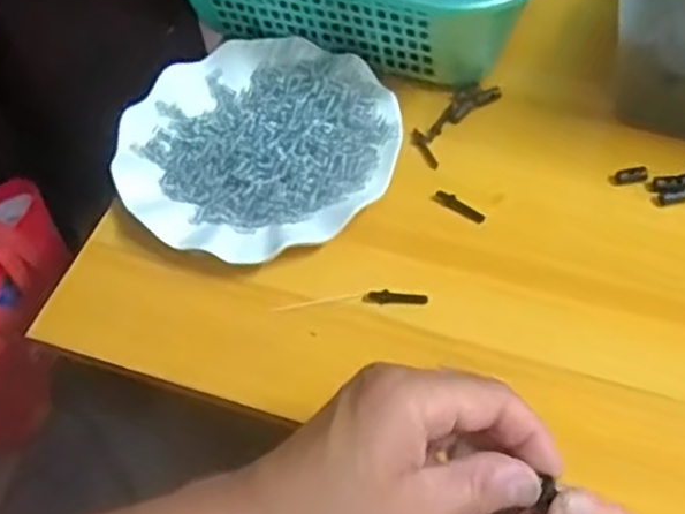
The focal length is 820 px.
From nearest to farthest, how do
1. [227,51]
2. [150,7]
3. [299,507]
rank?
[299,507] < [227,51] < [150,7]

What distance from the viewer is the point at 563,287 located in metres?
0.497

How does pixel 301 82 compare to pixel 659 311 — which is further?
pixel 301 82

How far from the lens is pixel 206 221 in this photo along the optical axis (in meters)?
0.510

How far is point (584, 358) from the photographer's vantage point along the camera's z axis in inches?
19.13

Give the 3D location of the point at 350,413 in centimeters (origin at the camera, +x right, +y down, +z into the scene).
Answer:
(0.3, 6.2, 32.4)

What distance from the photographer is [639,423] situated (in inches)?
18.57

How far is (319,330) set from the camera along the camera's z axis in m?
0.475

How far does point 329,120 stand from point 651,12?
0.206 metres

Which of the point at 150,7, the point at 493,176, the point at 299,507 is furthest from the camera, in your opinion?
the point at 150,7

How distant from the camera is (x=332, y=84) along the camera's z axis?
0.557 meters

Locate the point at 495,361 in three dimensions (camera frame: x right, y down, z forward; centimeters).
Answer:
(9.2, 6.3, 49.0)

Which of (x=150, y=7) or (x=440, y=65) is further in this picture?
(x=150, y=7)

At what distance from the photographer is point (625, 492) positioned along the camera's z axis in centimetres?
46.6

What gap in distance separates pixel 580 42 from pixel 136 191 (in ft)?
1.066

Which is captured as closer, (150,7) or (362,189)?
(362,189)

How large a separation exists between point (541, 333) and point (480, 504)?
189mm

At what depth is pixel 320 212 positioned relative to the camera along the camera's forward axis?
503mm

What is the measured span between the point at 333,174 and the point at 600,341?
0.631ft

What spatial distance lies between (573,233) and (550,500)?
213 mm

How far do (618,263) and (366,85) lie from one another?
0.659ft

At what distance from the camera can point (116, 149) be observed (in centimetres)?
53.6

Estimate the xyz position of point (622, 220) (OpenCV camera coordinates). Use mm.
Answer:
(174, -23, 504)
